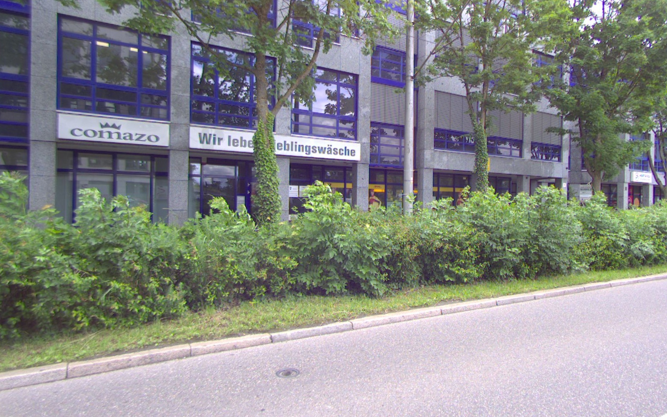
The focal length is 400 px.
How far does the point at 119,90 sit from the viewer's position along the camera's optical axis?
1313 centimetres

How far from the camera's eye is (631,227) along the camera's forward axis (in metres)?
9.57

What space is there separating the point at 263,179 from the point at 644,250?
10.0 m

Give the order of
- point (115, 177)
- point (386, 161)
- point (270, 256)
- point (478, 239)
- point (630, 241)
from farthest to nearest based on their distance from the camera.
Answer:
point (386, 161) → point (115, 177) → point (630, 241) → point (478, 239) → point (270, 256)

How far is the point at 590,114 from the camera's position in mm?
16782

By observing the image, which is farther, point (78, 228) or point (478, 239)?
point (478, 239)

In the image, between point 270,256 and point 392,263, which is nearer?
point 270,256

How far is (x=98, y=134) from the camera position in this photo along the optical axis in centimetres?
1268

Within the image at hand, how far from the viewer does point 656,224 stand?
1040cm

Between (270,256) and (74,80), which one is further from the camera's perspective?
(74,80)

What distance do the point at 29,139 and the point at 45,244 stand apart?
958 centimetres

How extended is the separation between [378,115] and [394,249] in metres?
13.1

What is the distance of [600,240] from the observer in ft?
29.7

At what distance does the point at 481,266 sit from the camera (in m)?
7.51

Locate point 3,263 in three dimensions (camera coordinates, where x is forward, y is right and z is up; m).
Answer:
(3.86, -3.05, -0.48)

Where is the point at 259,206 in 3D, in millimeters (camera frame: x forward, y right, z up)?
(11087, -2005, 71)

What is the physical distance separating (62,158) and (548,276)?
1608 cm

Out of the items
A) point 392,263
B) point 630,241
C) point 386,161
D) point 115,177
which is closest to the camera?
point 392,263

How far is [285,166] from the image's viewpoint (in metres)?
15.9

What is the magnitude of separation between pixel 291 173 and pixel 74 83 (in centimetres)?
893

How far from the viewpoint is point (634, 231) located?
382 inches

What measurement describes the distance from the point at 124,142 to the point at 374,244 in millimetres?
10439

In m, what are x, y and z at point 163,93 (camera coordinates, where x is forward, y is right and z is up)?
(13.76, -5.71, 3.73)
